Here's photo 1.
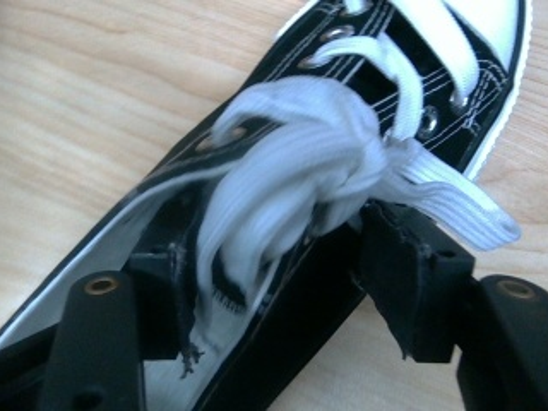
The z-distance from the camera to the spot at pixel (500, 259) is 0.161 m.
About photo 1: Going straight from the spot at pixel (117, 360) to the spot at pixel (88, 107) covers 0.138 m.
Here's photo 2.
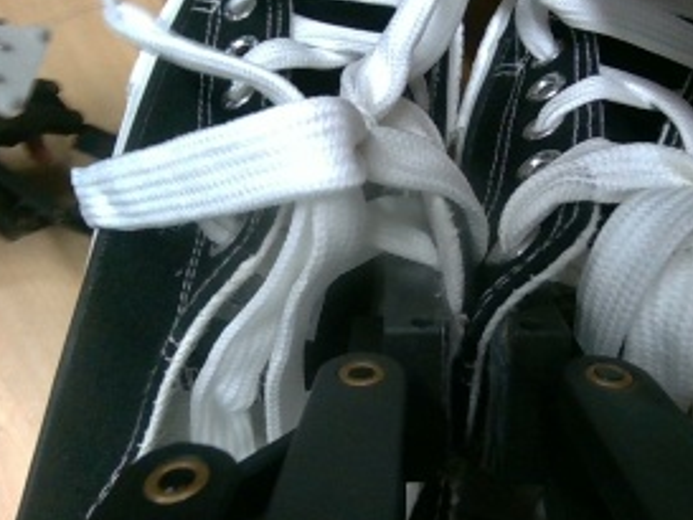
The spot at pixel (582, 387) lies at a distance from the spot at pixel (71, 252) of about 0.381 m.
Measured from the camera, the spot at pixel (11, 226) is 0.331 m away.
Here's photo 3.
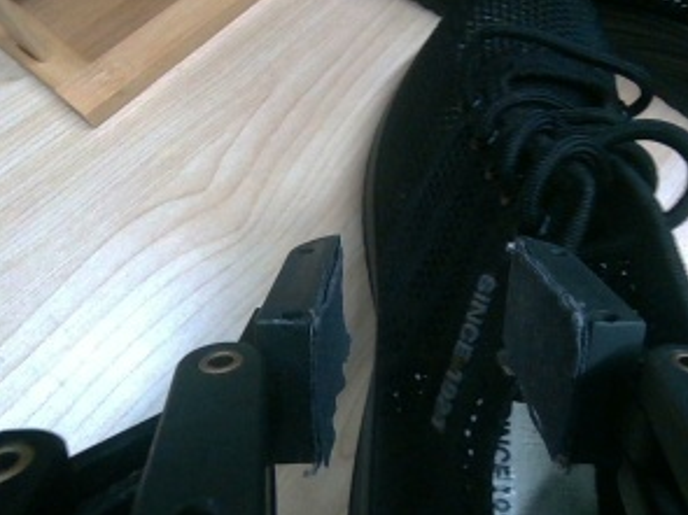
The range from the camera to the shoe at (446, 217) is 0.156 m.
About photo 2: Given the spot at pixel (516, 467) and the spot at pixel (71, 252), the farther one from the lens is the spot at pixel (71, 252).
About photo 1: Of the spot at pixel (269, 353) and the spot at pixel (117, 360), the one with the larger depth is the spot at pixel (269, 353).
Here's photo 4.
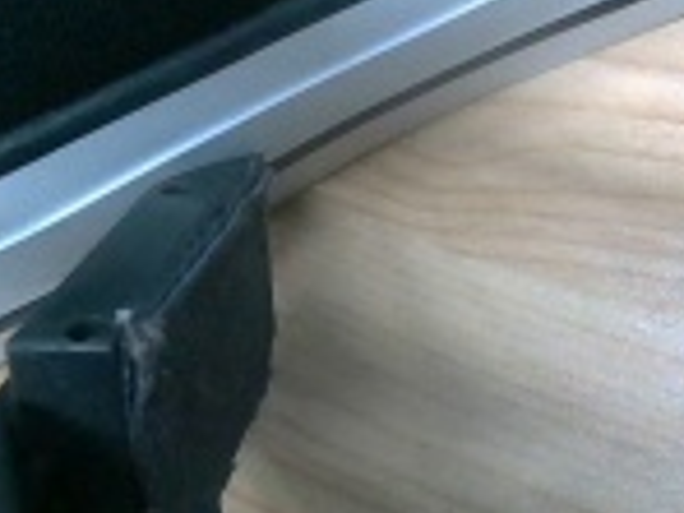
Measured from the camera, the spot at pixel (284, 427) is 0.107 m away.
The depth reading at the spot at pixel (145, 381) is 0.067 m.
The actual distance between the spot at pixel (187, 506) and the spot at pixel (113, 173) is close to 0.034 m.
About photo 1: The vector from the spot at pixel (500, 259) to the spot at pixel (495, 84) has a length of 0.073 m.
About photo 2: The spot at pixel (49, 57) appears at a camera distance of 0.456 m.
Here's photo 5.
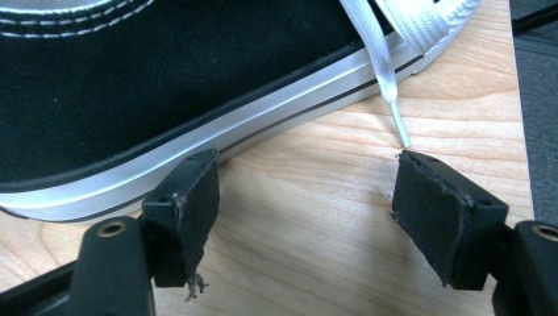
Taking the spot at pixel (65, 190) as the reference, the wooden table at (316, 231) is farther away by 0.021 m.
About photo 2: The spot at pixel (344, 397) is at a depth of 0.071 m.
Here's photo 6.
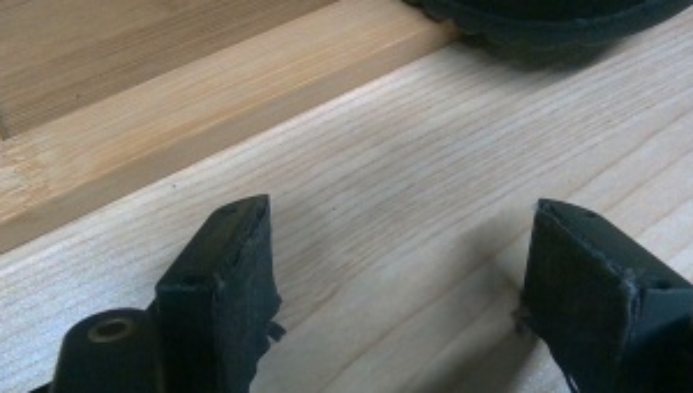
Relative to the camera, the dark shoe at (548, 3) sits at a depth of 0.108 m.
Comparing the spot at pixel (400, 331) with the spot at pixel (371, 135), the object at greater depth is the spot at pixel (371, 135).
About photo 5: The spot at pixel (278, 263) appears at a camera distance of 0.097 m.
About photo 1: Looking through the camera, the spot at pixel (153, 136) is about 0.157 m away.
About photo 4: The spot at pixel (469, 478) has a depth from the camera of 0.102 m.
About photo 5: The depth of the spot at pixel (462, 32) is 0.155 m.
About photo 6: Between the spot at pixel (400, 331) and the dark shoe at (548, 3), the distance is 0.076 m.
